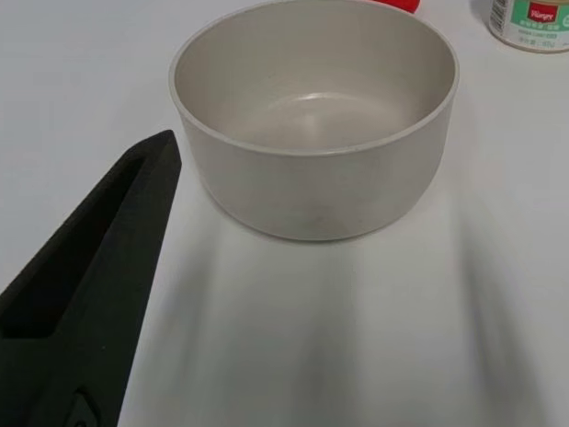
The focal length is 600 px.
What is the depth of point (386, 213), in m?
0.233
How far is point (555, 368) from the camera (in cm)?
19.7
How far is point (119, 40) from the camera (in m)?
0.357
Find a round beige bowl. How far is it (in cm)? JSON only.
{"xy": [313, 83], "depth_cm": 29.7}
